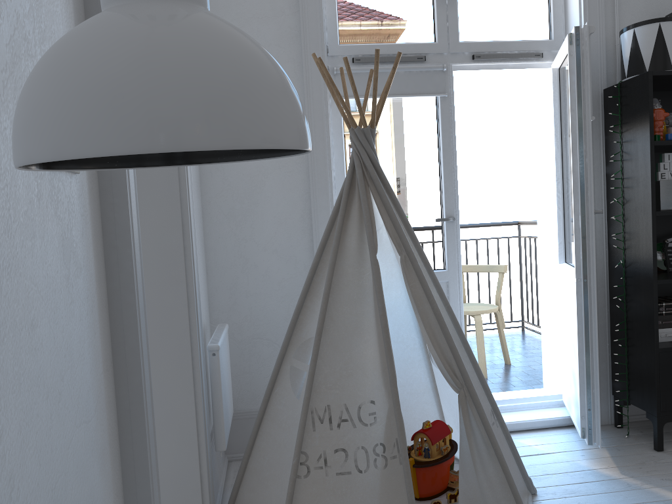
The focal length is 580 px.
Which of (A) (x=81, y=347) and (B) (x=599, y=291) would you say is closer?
(A) (x=81, y=347)

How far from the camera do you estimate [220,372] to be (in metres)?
2.12

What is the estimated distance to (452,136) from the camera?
2.95 m

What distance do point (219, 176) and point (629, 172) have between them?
1.89 meters

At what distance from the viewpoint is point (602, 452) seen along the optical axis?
2.63 m

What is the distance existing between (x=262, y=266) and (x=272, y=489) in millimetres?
1074

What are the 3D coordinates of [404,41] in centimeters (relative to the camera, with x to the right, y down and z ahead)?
(34, -108, 291)

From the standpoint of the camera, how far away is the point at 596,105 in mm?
2864

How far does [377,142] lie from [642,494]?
1901 millimetres

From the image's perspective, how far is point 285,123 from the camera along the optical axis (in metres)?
0.37

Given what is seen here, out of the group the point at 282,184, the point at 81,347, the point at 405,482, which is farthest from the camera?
the point at 282,184

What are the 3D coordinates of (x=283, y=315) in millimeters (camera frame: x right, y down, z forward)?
(-249, 279, 2776)

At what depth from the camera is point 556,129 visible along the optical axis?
2.97 meters

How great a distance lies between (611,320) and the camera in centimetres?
290

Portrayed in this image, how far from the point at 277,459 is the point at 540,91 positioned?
97.8 inches

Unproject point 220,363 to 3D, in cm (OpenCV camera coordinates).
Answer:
(-42, 39, 214)

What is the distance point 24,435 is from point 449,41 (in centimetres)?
275

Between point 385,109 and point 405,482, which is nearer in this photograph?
point 405,482

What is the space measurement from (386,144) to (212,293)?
1.13m

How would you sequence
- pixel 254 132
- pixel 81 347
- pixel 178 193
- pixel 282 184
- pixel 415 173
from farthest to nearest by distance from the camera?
1. pixel 415 173
2. pixel 282 184
3. pixel 178 193
4. pixel 81 347
5. pixel 254 132

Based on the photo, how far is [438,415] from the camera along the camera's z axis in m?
2.58

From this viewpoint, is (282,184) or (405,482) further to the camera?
(282,184)

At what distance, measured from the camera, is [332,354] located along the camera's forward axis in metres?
1.95
